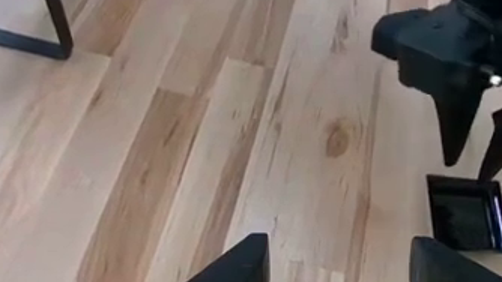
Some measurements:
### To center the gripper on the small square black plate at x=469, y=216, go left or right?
right

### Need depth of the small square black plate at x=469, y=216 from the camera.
about 0.384 metres

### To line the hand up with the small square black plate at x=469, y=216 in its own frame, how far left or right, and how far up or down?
right by 0.120 metres, down by 0.105 metres

